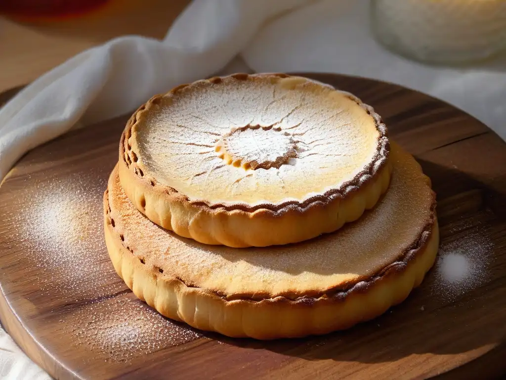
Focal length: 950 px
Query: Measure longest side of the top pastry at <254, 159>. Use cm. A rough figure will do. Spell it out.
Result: Sixteen centimetres
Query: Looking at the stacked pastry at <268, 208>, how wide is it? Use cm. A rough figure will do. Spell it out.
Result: Nineteen centimetres
